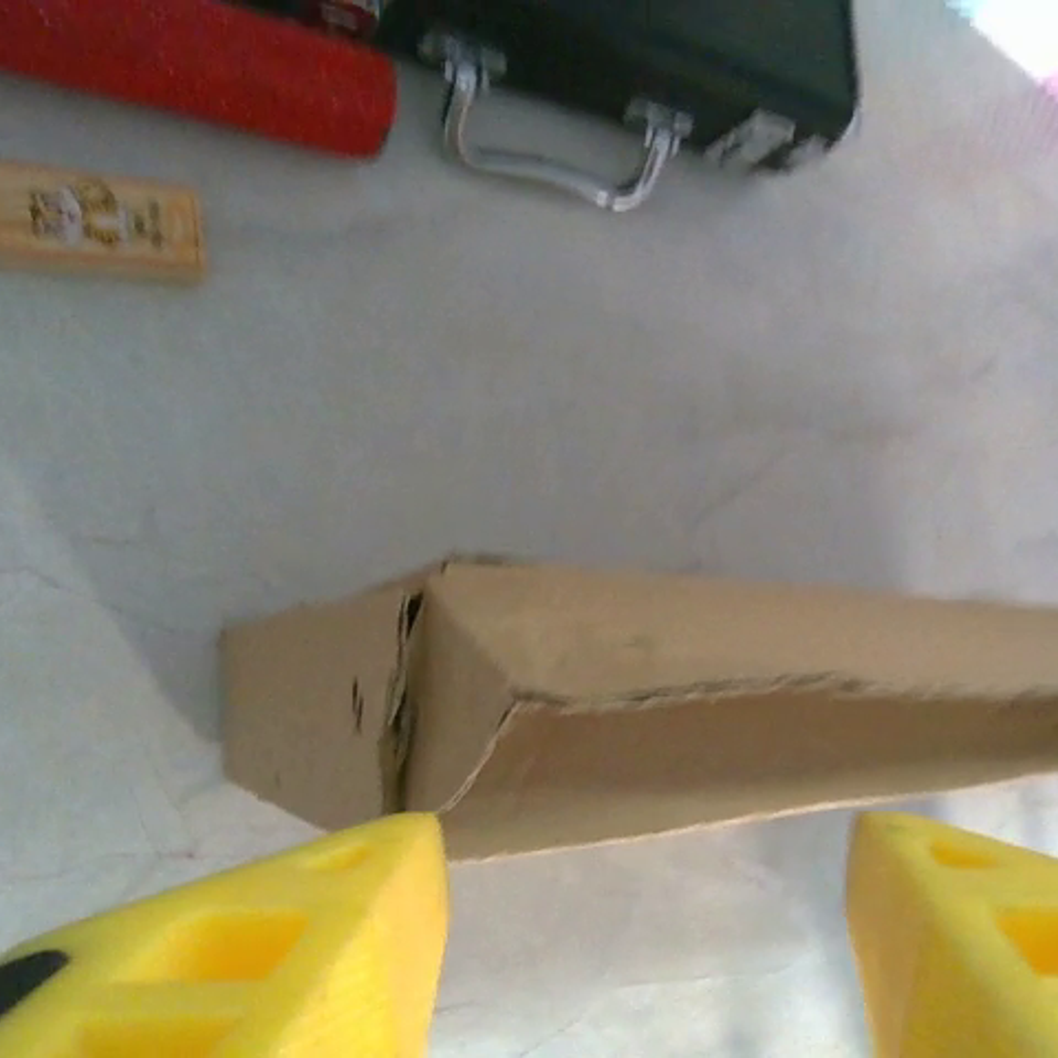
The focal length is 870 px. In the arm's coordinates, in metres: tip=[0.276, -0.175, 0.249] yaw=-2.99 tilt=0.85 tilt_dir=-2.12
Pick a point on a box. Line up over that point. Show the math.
Box: at (552, 706)
Where the gripper would land: (333, 772)
Error right in the picture ≈ 0.014 m
Error up in the picture ≈ 0.014 m
Picture right, in the arm's axes = (cos(yaw), sin(yaw)) = (cos(-2.99), sin(-2.99)) = (-0.989, -0.151)
Picture up, in the arm's axes = (-sin(yaw), cos(yaw)) = (0.151, -0.989)
Move = error right · picture right + error up · picture up = 0.014 · (-0.989, -0.151) + 0.014 · (0.151, -0.989) = (-0.012, -0.016) m
Target = tip + move = (0.276, -0.175) + (-0.012, -0.016) = (0.264, -0.191) m
Distance to move = √((-0.012)² + (-0.016)²) = 0.02000 m
Already lined up (within 0.02 m)? 0.02000 ≥ 0.02, so no
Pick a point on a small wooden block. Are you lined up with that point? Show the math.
Small wooden block: at (47, 219)
Where the gripper would land: (333, 772)
Error right in the picture ≈ -0.059 m
Error up in the picture ≈ 0.157 m
Picture right, in the arm's axes = (cos(yaw), sin(yaw)) = (cos(-2.99), sin(-2.99)) = (-0.989, -0.151)
Picture up, in the arm's axes = (-sin(yaw), cos(yaw)) = (0.151, -0.989)
Move = error right · picture right + error up · picture up = -0.059 · (-0.989, -0.151) + 0.157 · (0.151, -0.989) = (0.082, -0.146) m
Target = tip + move = (0.276, -0.175) + (0.082, -0.146) = (0.358, -0.321) m
Distance to move = √(0.082² + (-0.146)²) = 0.167 m
Lined up (within 0.02 m)? 0.167 ≥ 0.02, so no
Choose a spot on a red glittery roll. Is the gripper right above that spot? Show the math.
Red glittery roll: at (208, 60)
Where the gripper would land: (333, 772)
Error right in the picture ≈ -0.022 m
Error up in the picture ≈ 0.211 m
Picture right, in the arm's axes = (cos(yaw), sin(yaw)) = (cos(-2.99), sin(-2.99)) = (-0.989, -0.151)
Picture up, in the arm's axes = (-sin(yaw), cos(yaw)) = (0.151, -0.989)
Move = error right · picture right + error up · picture up = -0.022 · (-0.989, -0.151) + 0.211 · (0.151, -0.989) = (0.054, -0.205) m
Target = tip + move = (0.276, -0.175) + (0.054, -0.205) = (0.330, -0.380) m
Distance to move = √(0.054² + (-0.205)²) = 0.212 m
Lined up (within 0.02 m)? 0.212 ≥ 0.02, so no
